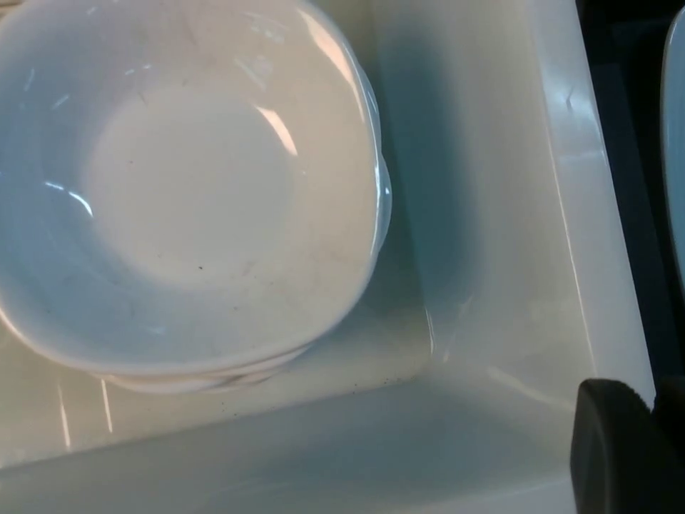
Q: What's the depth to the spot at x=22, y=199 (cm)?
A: 21.4
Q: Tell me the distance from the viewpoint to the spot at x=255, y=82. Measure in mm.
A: 231
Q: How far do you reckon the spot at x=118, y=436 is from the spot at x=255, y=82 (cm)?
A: 18.1
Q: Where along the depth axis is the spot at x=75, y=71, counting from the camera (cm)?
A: 22.0
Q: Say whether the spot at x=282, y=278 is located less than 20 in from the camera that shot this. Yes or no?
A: Yes
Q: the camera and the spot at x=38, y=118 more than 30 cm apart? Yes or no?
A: No
